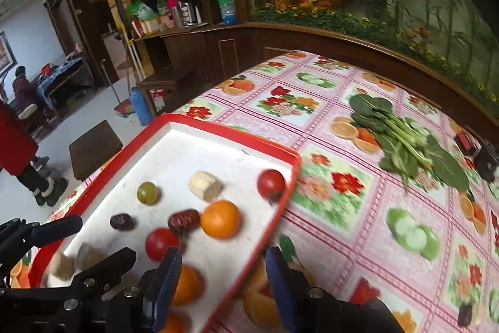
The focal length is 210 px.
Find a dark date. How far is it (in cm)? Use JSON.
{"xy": [185, 221], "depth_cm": 19.1}
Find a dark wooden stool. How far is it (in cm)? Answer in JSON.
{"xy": [98, 144], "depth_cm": 84.4}
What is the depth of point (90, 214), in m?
0.232
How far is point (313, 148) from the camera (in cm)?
24.9
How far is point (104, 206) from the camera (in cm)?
23.7
